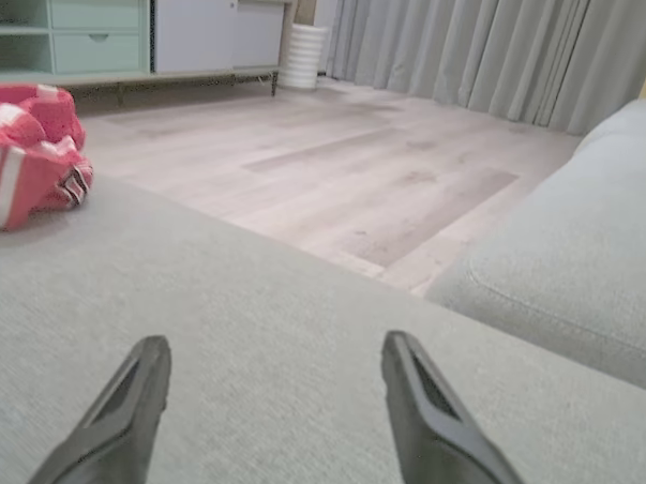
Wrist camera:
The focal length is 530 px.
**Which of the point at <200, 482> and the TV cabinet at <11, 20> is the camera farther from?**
The TV cabinet at <11, 20> lies farther out.

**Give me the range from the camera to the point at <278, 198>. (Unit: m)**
Somewhere near 1.642 meters.

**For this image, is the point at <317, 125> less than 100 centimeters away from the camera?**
no

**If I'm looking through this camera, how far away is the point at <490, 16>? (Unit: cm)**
354.8 centimeters or so.

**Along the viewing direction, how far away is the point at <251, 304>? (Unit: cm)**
The camera is 31.3 centimeters from the point at <251, 304>.

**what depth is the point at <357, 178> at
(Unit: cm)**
Depth: 194.6 centimeters.

